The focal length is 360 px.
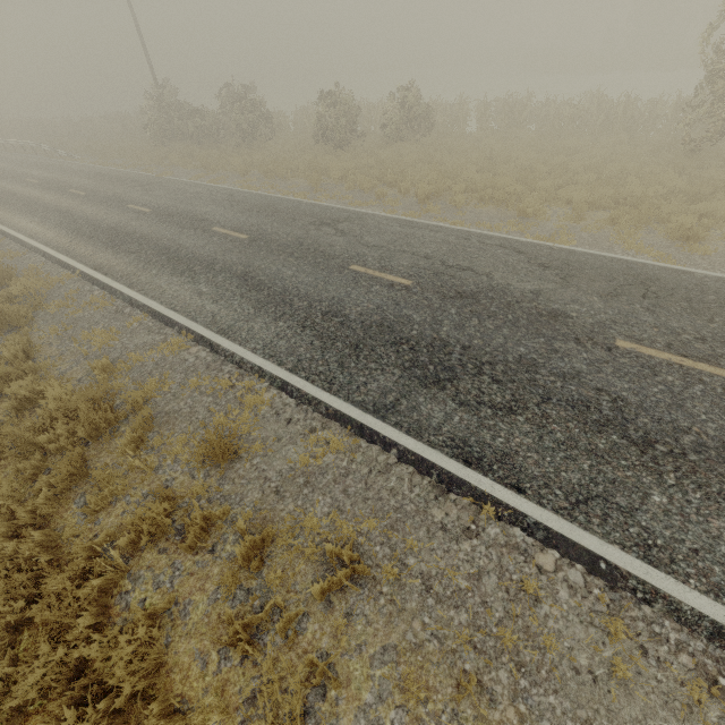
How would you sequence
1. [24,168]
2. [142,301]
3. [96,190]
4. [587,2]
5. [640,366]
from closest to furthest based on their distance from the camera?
[640,366] < [142,301] < [96,190] < [24,168] < [587,2]

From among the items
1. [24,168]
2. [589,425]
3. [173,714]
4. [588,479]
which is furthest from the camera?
[24,168]

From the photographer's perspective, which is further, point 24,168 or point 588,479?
point 24,168

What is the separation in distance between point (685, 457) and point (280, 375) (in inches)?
233

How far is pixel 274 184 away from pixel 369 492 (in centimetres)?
1574

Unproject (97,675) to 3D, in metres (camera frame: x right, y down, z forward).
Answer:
(-2.62, 3.10, 3.58)

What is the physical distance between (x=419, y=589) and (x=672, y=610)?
244 cm

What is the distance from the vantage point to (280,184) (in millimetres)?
16359

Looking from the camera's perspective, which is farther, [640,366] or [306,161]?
[306,161]

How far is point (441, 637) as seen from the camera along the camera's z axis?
3607 millimetres

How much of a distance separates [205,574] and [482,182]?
13.9m

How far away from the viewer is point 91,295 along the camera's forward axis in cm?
927

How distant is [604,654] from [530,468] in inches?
73.7

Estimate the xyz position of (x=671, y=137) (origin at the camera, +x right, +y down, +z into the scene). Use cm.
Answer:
(1340, -976, 1573)

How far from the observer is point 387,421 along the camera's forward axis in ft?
18.0

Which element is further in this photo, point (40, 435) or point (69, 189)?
point (69, 189)

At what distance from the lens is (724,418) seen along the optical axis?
4879 mm

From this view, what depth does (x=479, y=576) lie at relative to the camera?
13.1ft

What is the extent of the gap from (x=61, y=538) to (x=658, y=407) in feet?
27.4

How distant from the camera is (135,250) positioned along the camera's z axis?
36.9 feet

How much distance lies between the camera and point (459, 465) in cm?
483
